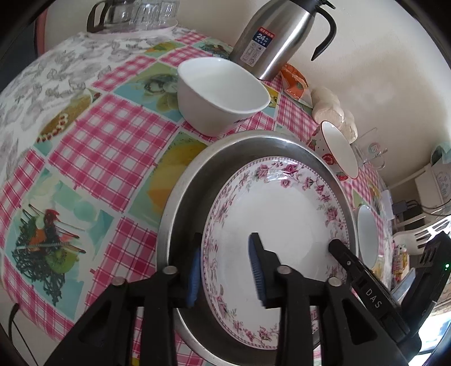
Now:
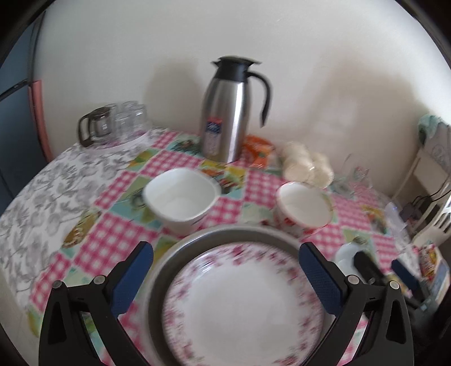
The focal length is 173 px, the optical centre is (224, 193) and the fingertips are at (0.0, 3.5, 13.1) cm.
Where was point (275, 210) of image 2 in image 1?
[311, 142]
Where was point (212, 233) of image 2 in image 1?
[268, 138]
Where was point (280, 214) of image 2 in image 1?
[319, 148]
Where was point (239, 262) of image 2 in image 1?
[286, 184]
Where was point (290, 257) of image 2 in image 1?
[334, 196]
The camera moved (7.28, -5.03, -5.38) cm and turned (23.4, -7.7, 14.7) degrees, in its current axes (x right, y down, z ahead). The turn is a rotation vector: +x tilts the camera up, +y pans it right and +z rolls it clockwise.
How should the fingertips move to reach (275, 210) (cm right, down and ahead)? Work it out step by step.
In image 1: (311, 142)
Lens distortion: too large to triangulate
Depth ≈ 30.1 cm
Right of the camera ≈ 9.0 cm
Down from the camera ≈ 3.1 cm
From the fingertips = (right, down, depth) - fingertips = (9.0, 3.1, 30.1) - (0.0, 3.5, 13.1) = (9.0, -0.4, 17.0) cm
If I closed now, would that point be between the fingertips? no
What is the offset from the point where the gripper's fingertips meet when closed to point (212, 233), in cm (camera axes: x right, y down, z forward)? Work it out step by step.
In image 1: (268, 138)
Lens distortion: small
Corrected for the turn = (268, 138) rotated by (-23.4, 7.7, -14.7) degrees = (284, 197)
Parallax in x = 284 - 212 = 72 px
Pixels from centre = 284 - 224 = 60 px
Depth = (focal length · move right - pixels from centre · move ahead) / parallax = (173 · 7.28 - 60 · (-5.38)) / 72 = (1259.44 - (-322.8)) / 72 = 1582.24 / 72 = 22.0 cm
Right of the camera = (x - centre x) · depth / focal length = (212 - 224) · 22.0 / 173 = -1.5 cm
Down from the camera = (y - centre y) · depth / focal length = (233 - 193) · 22.0 / 173 = 5.1 cm
From the fingertips = (right, down, depth) - fingertips = (-1.5, 5.1, 22.0) - (0.0, 3.5, 13.1) = (-1.5, 1.6, 8.9) cm
If I closed now, would that point be between the fingertips? no
